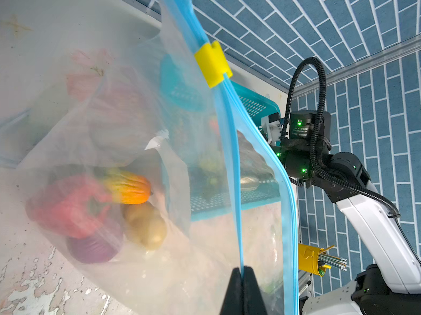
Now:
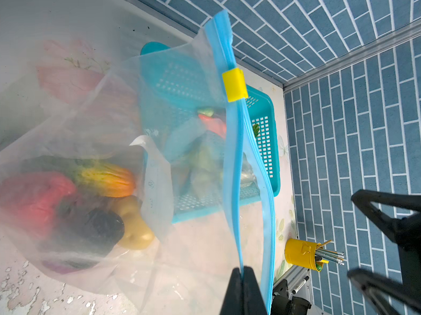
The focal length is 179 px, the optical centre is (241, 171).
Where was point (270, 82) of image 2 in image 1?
[277, 89]
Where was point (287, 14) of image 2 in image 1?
[296, 26]
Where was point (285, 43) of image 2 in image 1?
[293, 52]
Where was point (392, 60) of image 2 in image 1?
[398, 70]
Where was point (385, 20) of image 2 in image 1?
[391, 33]
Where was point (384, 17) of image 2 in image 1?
[391, 29]
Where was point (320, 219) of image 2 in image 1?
[323, 224]
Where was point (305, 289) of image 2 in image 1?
[307, 294]
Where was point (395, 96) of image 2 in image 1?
[400, 106]
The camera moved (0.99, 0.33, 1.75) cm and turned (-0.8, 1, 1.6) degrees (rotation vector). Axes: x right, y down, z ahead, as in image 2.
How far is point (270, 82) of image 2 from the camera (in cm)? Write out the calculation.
Same point in image 1: (277, 89)
Lens distortion: small, but non-square pixels can throw off triangulation
Depth: about 71.5 cm
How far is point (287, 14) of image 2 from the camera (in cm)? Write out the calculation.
Same point in image 1: (296, 26)
Lens distortion: small, but non-square pixels can throw off triangulation
Depth: about 45.8 cm
